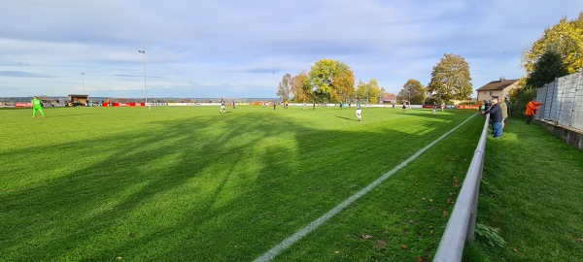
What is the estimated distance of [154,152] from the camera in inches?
379

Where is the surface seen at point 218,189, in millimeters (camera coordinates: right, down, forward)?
(-1431, 1146, 5824)

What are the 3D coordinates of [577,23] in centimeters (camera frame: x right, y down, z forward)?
(3806, -1428, 3972)

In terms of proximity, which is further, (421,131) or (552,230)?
(421,131)

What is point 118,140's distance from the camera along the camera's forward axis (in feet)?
40.2

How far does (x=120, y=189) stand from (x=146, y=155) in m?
3.54

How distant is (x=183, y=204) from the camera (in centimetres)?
502

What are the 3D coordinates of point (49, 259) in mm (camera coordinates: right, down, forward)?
(-2665, 1415, 3283)

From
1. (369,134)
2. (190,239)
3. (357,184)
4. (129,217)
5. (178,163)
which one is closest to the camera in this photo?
(190,239)

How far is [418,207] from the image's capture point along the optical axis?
16.0 feet

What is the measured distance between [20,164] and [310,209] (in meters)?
8.01

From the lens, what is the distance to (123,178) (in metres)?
6.62

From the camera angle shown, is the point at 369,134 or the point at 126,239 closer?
the point at 126,239

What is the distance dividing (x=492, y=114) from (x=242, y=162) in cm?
1111

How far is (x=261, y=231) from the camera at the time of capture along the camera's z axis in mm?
3982

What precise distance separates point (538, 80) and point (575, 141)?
27.3 m

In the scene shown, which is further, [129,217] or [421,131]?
[421,131]

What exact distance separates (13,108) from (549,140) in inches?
2934

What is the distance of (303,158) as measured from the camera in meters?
8.78

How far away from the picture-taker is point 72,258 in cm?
333

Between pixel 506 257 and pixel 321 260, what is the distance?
6.84ft

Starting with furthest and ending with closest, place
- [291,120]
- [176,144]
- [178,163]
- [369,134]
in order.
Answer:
[291,120], [369,134], [176,144], [178,163]

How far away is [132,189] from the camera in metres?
5.80
